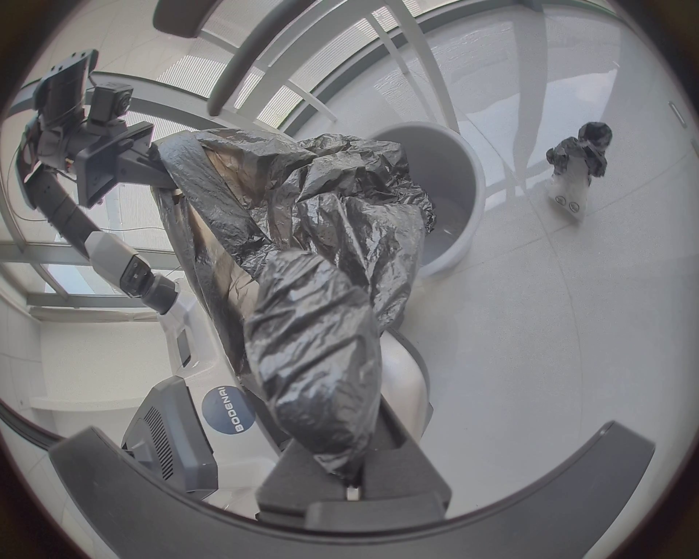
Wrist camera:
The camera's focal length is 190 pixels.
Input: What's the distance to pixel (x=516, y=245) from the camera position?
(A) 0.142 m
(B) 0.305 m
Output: (B)
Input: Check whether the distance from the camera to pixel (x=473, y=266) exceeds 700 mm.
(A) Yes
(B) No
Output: (B)
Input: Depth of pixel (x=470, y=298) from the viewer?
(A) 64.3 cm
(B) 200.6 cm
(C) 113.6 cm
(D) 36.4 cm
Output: (D)
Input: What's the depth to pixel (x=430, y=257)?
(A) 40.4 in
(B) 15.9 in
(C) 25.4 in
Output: (B)
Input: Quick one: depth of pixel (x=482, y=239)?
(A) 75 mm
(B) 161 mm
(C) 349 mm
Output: (C)
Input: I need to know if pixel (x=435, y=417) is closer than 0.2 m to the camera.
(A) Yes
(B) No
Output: (B)
